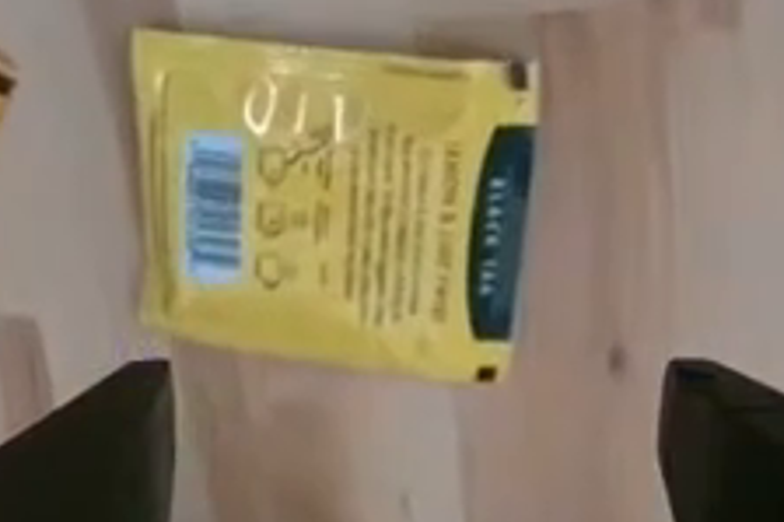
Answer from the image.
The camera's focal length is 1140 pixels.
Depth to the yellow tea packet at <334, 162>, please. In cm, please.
21.4 centimeters or so.
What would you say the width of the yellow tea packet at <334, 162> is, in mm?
Maybe 74 millimeters.
